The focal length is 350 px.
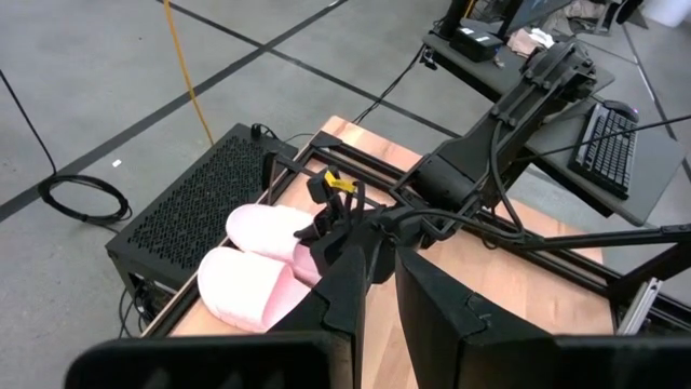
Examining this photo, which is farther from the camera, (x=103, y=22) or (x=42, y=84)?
(x=103, y=22)

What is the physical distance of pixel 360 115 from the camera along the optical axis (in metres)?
2.49

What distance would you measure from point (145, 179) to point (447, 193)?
1.73m

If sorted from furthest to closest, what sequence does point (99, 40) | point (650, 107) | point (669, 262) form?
1. point (650, 107)
2. point (99, 40)
3. point (669, 262)

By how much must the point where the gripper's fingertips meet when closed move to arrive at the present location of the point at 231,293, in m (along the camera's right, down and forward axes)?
(-0.166, 0.108, 0.356)

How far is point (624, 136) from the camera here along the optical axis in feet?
3.34

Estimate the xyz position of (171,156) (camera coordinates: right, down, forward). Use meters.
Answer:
(-0.939, -0.223, 1.840)

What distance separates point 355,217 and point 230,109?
2016mm

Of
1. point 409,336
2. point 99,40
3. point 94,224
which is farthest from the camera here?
point 99,40

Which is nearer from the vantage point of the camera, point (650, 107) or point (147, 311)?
point (147, 311)

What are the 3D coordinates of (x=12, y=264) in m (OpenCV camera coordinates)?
(-1.263, 0.247, 1.301)

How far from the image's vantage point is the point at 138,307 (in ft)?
3.33

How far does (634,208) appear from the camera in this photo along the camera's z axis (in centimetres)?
83.0

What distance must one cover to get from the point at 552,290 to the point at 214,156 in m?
0.98

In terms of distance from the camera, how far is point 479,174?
372 millimetres

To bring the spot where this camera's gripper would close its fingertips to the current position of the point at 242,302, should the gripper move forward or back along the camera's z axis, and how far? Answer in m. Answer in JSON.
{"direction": "forward", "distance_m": 0.346}

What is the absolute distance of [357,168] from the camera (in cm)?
80.5

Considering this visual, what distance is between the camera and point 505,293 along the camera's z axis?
0.68 metres

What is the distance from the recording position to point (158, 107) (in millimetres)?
2064

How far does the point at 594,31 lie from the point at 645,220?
3958 mm

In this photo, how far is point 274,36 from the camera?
2949 mm

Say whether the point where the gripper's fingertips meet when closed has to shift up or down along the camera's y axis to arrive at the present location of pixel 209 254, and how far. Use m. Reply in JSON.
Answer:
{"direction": "down", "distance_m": 0.063}

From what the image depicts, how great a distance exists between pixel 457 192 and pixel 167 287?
801 mm

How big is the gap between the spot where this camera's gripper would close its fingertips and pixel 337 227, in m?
0.33

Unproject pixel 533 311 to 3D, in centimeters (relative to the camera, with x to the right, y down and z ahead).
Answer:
(35.7, 21.8, 66.8)

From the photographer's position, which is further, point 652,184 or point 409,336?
point 652,184

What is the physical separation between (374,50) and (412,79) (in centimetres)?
49.7
